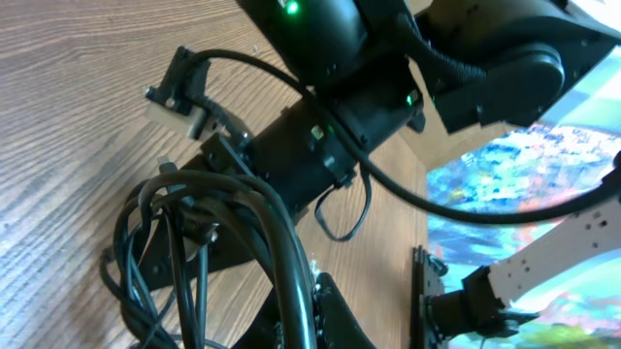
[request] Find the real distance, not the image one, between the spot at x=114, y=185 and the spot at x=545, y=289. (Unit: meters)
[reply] 0.47 meters.
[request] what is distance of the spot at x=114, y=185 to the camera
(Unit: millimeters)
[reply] 279 millimeters.
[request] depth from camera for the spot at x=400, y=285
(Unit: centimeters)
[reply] 55 centimeters.
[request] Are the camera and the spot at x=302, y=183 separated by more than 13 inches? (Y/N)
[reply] N.
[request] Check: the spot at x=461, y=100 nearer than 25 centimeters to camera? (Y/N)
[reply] Y.
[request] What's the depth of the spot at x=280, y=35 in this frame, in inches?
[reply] 6 inches.
